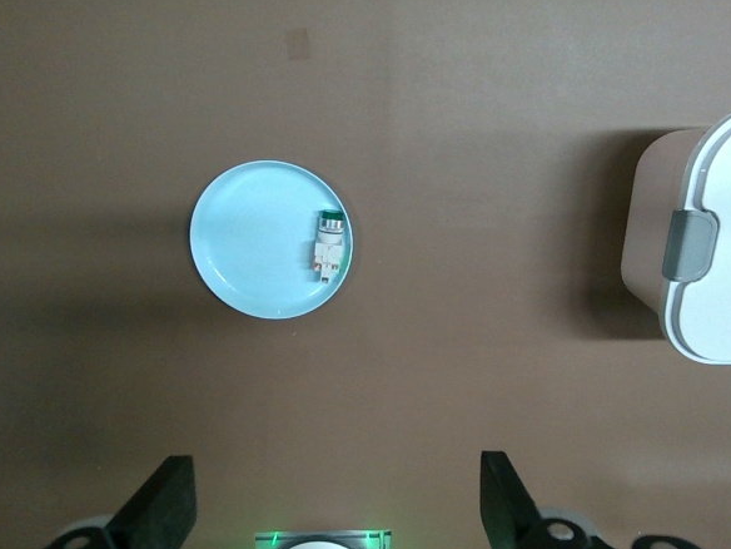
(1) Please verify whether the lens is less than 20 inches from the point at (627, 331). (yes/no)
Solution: No.
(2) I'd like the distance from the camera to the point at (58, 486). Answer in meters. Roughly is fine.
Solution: About 0.67 meters.
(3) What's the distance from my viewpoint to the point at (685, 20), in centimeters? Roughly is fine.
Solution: About 51 centimeters.
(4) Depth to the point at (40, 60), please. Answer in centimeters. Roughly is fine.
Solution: About 51 centimeters.
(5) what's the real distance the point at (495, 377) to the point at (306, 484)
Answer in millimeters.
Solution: About 301 millimeters.
